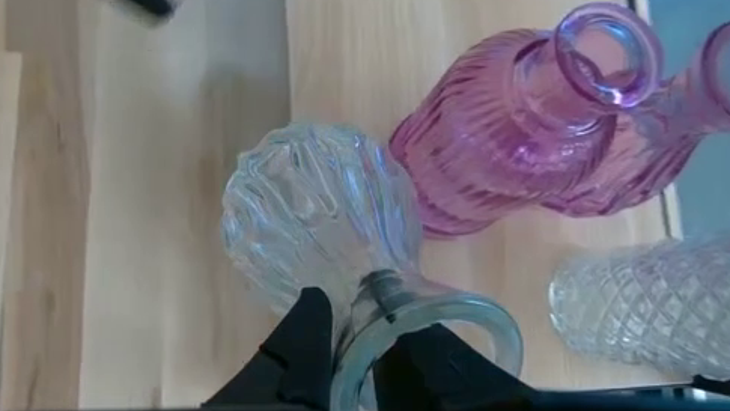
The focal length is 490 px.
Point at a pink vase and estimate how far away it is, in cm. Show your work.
Pixel: (500, 142)
Opposite edges: (497, 35), (567, 191)
Apparent size = √((567 - 497)² + (191 - 35)²) = 171 px
Physical size ≈ 5.6 cm
Distance = focal length · physical size / apparent size = 490 · 5.6 / 171 = 16.0 cm
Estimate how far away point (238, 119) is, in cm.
29.3
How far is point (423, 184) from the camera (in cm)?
20.0
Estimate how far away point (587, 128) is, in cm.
14.4
